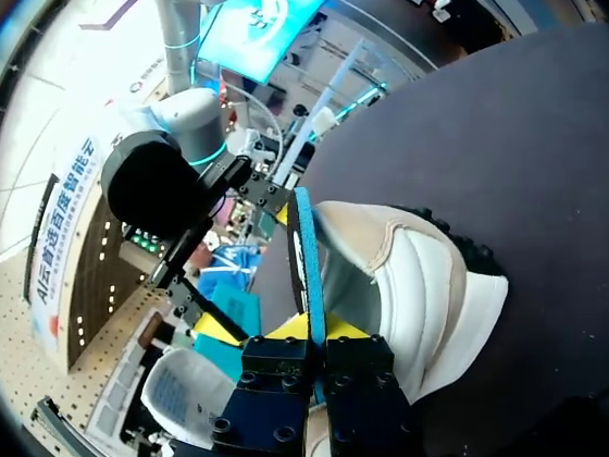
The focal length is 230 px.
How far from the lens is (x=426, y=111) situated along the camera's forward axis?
10.57 inches

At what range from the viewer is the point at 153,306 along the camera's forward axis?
6013 mm

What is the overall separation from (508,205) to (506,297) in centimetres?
6.8

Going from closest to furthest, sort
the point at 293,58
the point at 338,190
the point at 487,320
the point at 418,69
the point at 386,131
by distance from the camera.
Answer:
the point at 487,320 < the point at 386,131 < the point at 338,190 < the point at 418,69 < the point at 293,58

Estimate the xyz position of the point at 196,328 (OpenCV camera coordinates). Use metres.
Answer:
(-0.082, 0.075, 0.148)

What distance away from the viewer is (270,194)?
171mm

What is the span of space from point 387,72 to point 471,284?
294.6 cm

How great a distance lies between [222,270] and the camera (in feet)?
4.138

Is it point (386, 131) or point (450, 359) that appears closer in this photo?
point (450, 359)

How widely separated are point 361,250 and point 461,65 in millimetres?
341

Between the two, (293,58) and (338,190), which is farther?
(293,58)

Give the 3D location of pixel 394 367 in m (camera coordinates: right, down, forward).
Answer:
(0.040, 0.063, 0.085)

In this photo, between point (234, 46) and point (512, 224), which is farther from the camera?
point (234, 46)

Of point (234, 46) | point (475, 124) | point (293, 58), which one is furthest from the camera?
point (293, 58)

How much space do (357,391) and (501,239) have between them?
0.137 m

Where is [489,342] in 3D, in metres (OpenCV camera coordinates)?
(0.111, 0.070, 0.092)

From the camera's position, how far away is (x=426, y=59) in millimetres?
1196

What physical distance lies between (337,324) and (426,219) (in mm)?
72

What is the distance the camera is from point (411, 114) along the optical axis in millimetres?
308

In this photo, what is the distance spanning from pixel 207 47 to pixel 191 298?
5.240 feet

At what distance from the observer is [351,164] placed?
1.525ft

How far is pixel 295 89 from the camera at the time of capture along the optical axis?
164.48 inches

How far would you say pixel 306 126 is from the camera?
2216mm
